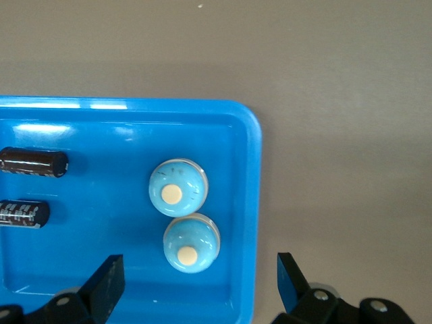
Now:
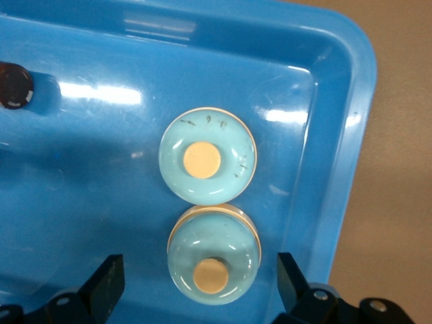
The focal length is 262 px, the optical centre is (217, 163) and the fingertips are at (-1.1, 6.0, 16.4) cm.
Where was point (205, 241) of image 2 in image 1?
[182, 236]
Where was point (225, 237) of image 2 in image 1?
[193, 233]
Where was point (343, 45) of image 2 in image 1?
[239, 119]
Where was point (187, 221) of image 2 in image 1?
[172, 226]
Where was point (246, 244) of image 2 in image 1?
[206, 235]
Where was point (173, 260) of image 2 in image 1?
[166, 249]
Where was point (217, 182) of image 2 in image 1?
[182, 204]
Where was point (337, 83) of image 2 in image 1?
[242, 137]
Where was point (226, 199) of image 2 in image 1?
[190, 212]
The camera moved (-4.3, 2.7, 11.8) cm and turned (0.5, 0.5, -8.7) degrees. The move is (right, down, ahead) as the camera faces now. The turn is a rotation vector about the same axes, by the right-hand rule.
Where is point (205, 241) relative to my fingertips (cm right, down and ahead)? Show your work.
Match in image 1: (182, 236)
Lens distortion: small
Without the rotation = (182, 236) rotated by (-0.5, -0.5, 8.7) degrees = (169, 232)
Shift in x = 169 - 205 = -36 px
Pixels from centre = 169 - 217 = -48 px
Depth = (focal length * move right - pixels from centre * move ahead) / shift = (262 * (-4.3) - (-48) * 11.8) / (-36) = (-1126.6 - (-566.4)) / (-36) = -560.2 / (-36) = 15.6 cm
Right of the camera = (x - centre x) * depth / focal length = (205 - 217) * 15.6 / 262 = -0.7 cm
Down from the camera = (y - centre y) * depth / focal length = (241 - 163) * 15.6 / 262 = 4.6 cm
Offset = (right, down, depth) - fingertips = (-0.7, 4.6, 15.6) - (-1.1, 6.0, 16.4) = (0.4, -1.4, -0.8) cm
Would closing now pinch that exact spot? maybe
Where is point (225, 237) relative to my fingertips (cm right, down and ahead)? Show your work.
Match in image 1: (193, 233)
Lens distortion: small
Without the rotation = (193, 233) rotated by (-0.5, -0.5, 8.7) degrees = (180, 231)
Shift in x = 180 - 225 = -45 px
Pixels from centre = 180 - 217 = -37 px
Depth = (focal length * move right - pixels from centre * move ahead) / shift = (262 * (-4.3) - (-37) * 11.8) / (-45) = (-1126.6 - (-436.6)) / (-45) = -690 / (-45) = 15.3 cm
Right of the camera = (x - centre x) * depth / focal length = (225 - 217) * 15.3 / 262 = 0.5 cm
Down from the camera = (y - centre y) * depth / focal length = (237 - 163) * 15.3 / 262 = 4.3 cm
Offset = (right, down, depth) - fingertips = (0.5, 4.3, 15.3) - (-1.1, 6.0, 16.4) = (1.6, -1.7, -1.1) cm
Would closing now pinch that exact spot? maybe
